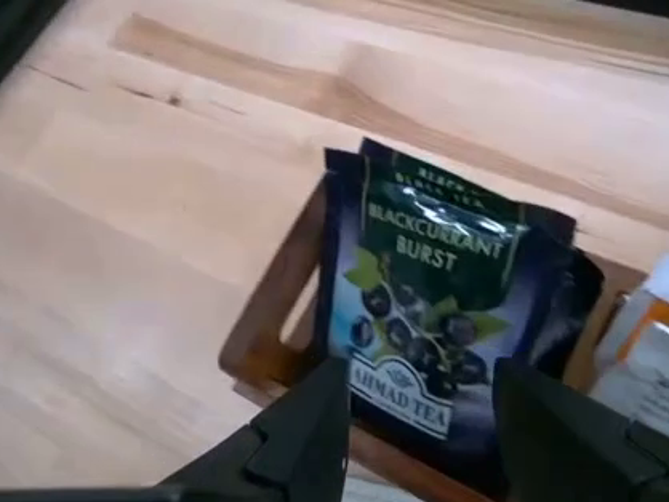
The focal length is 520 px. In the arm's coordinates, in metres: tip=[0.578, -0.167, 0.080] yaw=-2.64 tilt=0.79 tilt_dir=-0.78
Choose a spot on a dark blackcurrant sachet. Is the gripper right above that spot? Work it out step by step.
Dark blackcurrant sachet: pixel (436, 304)
Where the gripper would land: (446, 398)
Offset right in the image ≈ 0.001 m
Offset up in the image ≈ 0.020 m
Image right, in the arm's axes = (cos(yaw), sin(yaw)) = (cos(-2.64), sin(-2.64)) = (-0.877, -0.481)
Image up, in the arm's axes = (-sin(yaw), cos(yaw)) = (0.481, -0.877)
Move = offset right · image right + offset up · image up = 0.001 · (-0.877, -0.481) + 0.020 · (0.481, -0.877) = (0.009, -0.018) m
Goal = tip + move = (0.578, -0.167) + (0.009, -0.018) = (0.587, -0.185) m
Distance to move = √(0.009² + (-0.018)²) = 0.02012 m
Lined up (within 0.02 m)? 0.02012 ≥ 0.02, so no
